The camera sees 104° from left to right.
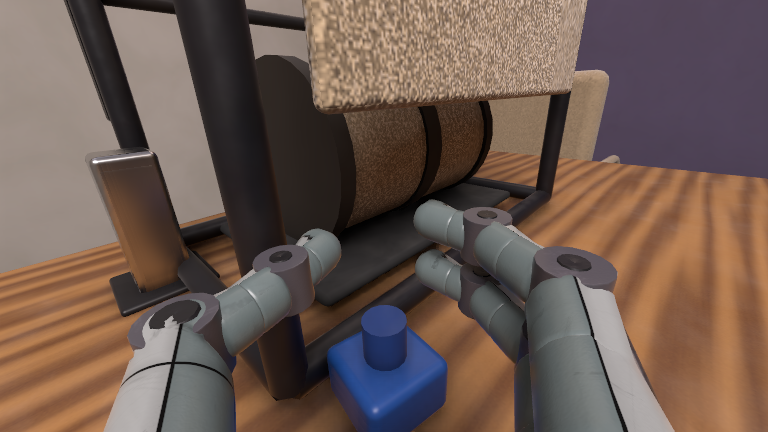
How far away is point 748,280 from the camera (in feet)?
0.898

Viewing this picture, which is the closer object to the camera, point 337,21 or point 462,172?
point 337,21

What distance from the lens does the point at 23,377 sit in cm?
20.3

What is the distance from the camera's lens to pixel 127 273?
310 mm

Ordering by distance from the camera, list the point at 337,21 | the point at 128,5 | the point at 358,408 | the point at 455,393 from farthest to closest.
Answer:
1. the point at 128,5
2. the point at 455,393
3. the point at 358,408
4. the point at 337,21

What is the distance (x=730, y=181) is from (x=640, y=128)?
44.75 inches

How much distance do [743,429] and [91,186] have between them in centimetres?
185.8

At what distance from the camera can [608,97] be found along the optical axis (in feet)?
4.891

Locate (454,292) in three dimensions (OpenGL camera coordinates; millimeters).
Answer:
(27, -29, -115)

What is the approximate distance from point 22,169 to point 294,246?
171.0cm

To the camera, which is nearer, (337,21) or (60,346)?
(337,21)

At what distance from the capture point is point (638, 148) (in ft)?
4.820

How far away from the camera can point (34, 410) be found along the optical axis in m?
0.180

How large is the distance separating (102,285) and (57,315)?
0.144 ft

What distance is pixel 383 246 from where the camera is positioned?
301mm

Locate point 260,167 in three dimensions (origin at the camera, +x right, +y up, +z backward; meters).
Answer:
(-0.051, 0.020, -0.124)

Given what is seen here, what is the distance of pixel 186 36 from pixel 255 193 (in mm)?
58

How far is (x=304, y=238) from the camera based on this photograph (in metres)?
0.120

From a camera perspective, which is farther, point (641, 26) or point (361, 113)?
point (641, 26)

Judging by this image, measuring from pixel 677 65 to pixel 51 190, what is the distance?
8.723ft

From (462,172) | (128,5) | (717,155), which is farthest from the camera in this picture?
(717,155)

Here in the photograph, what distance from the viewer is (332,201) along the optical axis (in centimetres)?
25.3

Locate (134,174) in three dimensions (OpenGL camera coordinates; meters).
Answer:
(-0.207, 0.034, -0.251)
